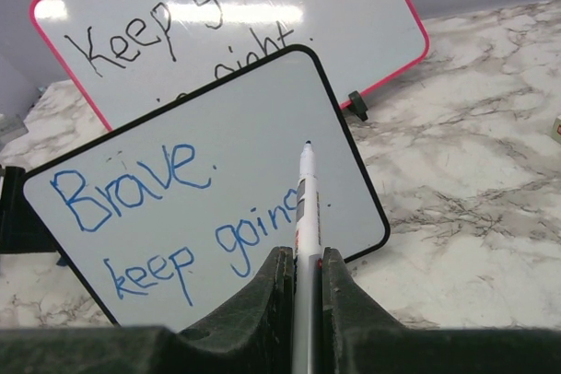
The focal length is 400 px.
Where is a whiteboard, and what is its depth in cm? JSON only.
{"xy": [163, 203], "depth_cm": 37.2}
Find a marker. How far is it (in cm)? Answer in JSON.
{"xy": [307, 214], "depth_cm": 16.2}
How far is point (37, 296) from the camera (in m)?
0.53
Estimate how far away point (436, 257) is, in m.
0.41
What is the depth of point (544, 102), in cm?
48.6
